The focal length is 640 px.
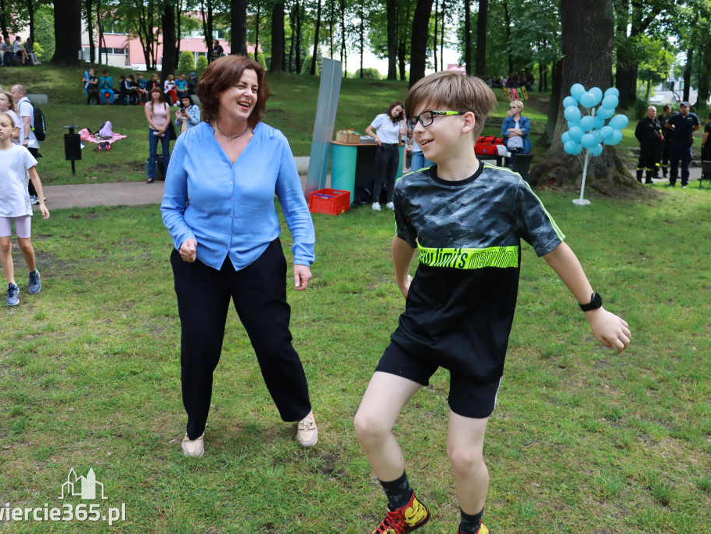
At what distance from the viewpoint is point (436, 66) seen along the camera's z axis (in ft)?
174

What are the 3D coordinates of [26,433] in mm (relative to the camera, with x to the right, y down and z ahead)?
(-1992, 1008, 3899)

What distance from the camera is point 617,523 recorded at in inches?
124

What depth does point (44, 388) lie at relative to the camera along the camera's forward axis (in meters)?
4.51

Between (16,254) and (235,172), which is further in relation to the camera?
(16,254)

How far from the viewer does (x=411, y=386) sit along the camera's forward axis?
2660 mm

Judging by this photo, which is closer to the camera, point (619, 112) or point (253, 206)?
point (253, 206)

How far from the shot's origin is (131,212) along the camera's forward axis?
34.8 feet

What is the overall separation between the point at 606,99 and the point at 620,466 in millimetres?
10316

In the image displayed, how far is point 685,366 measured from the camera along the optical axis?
16.7ft

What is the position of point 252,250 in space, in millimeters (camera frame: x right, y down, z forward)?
(-542, -84, 3379)

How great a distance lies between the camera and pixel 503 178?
8.38 ft

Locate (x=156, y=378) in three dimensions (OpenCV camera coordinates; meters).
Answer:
(-1.44, 0.81, 4.67)

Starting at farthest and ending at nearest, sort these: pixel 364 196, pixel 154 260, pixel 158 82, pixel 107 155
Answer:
pixel 158 82 → pixel 107 155 → pixel 364 196 → pixel 154 260

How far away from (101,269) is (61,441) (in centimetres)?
401

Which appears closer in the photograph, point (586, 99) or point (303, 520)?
point (303, 520)

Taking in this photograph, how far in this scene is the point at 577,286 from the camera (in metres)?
2.55

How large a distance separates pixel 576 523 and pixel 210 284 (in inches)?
86.6

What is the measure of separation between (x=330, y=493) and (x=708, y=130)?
59.4 ft

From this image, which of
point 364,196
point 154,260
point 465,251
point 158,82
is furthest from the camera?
point 158,82

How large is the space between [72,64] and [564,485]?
30.8 meters

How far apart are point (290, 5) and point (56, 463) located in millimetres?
44534

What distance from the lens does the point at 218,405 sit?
170 inches
